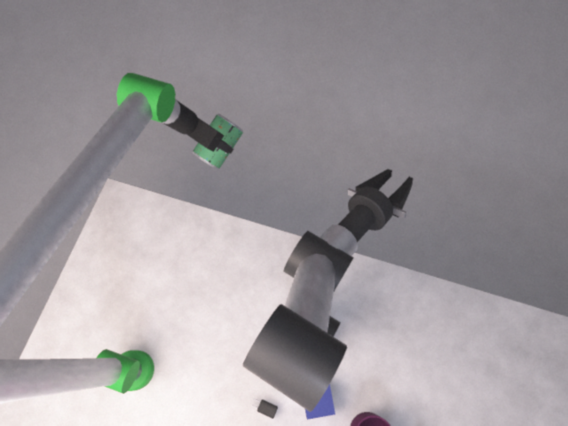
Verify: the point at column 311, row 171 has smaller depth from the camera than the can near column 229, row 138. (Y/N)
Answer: N
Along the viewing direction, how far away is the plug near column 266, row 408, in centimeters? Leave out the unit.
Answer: 90.6
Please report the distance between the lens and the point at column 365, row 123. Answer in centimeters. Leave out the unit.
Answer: 191.3
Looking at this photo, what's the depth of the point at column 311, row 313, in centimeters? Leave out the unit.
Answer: 51.4
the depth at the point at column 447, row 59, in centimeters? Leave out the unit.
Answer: 201.9
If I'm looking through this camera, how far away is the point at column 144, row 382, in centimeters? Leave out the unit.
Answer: 91.5
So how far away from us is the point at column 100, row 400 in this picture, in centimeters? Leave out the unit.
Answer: 93.5
